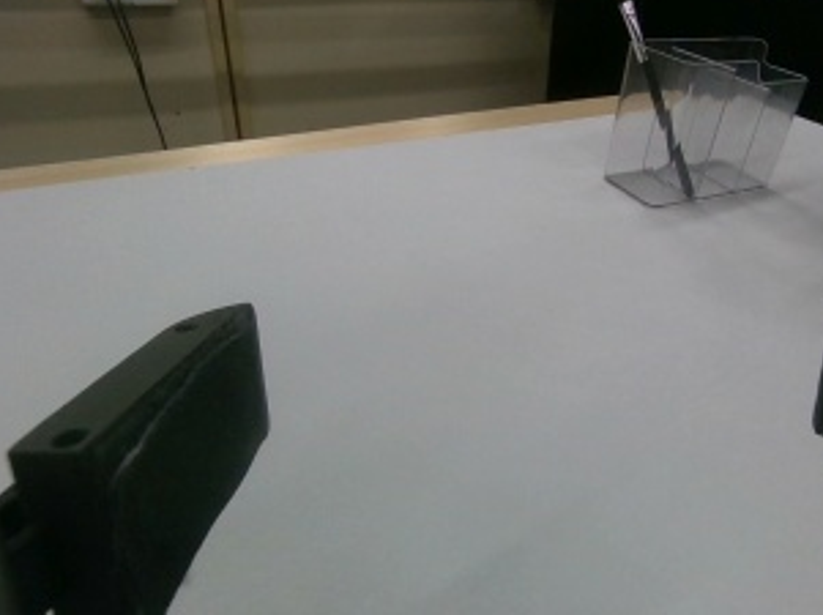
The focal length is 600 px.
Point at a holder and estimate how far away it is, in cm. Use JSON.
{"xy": [725, 97], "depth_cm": 38.8}
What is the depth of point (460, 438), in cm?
23.1
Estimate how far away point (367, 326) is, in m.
0.28
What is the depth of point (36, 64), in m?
1.17
